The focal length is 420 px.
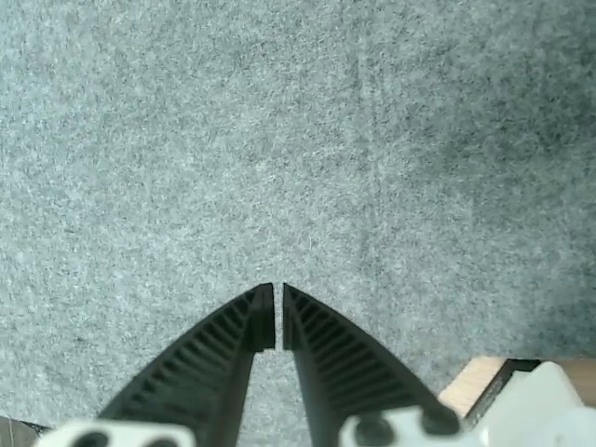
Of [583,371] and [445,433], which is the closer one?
[445,433]

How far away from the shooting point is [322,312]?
11.8 cm

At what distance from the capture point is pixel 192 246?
264 mm

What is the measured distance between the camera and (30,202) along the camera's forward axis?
1.012 ft

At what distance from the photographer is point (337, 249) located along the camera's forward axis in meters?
0.23

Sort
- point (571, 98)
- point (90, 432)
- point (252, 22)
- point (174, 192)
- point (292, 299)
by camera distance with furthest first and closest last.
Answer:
point (174, 192) > point (252, 22) > point (571, 98) > point (292, 299) > point (90, 432)

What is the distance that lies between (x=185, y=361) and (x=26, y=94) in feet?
0.94

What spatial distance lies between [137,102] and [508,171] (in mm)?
217

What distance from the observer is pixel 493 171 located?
0.657 ft

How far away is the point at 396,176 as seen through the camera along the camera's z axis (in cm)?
21.6

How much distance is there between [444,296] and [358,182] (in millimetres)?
73

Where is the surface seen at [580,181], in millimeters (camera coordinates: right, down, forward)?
(127, -19, 189)

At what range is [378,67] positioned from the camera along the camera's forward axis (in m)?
0.21

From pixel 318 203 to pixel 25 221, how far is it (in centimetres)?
22.8

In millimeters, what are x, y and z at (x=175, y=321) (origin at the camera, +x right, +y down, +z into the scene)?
(-79, 64, 276)

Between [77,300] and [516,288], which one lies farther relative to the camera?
[77,300]

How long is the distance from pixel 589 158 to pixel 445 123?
6.4 centimetres

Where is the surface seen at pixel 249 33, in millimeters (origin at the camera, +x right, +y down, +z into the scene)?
(-26, -106, 234)

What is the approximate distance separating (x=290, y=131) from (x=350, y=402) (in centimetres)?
17.3

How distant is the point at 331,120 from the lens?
0.735ft

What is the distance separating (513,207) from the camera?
7.82 inches

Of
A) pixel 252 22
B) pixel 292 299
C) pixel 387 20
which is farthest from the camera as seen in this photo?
pixel 252 22

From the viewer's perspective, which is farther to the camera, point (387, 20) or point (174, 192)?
point (174, 192)
